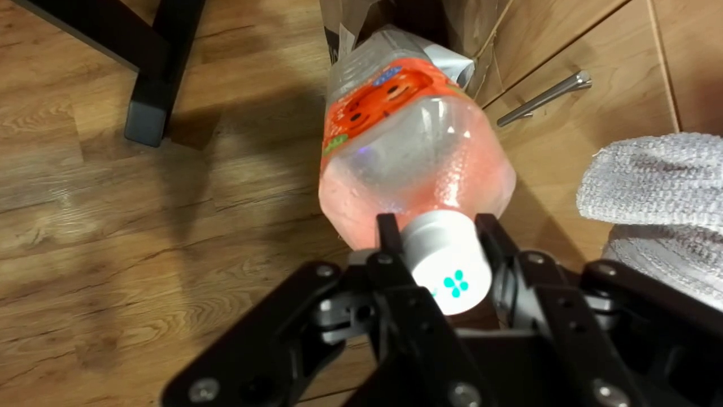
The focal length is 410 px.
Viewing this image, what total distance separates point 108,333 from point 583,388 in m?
1.129

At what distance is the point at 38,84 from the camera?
0.955 metres

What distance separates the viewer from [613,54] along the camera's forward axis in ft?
1.153

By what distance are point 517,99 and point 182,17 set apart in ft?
2.383

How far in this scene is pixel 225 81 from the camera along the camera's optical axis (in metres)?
0.963

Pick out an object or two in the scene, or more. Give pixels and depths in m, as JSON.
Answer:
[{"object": "bottle", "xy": [406, 147], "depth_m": 0.192}, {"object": "wooden floor", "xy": [102, 271], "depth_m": 0.963}, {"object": "grey towel", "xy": [649, 181], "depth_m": 0.271}, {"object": "cabinet handle", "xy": [545, 98], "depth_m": 0.417}, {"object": "black metal leg", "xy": [149, 85], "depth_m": 0.873}]

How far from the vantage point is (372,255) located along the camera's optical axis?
130 mm

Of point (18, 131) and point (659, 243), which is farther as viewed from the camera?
point (18, 131)

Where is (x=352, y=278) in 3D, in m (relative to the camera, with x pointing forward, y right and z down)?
(0.126, -0.003, 0.022)

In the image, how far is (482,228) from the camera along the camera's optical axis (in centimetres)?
15.7

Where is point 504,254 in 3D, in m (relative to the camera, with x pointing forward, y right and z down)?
(0.136, 0.046, 0.016)

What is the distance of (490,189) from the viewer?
18.9 cm

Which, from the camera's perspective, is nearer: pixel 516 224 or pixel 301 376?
pixel 301 376

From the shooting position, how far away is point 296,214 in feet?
3.189

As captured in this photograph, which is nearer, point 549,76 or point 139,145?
point 549,76

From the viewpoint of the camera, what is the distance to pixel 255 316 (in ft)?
0.328

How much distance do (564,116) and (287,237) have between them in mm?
680
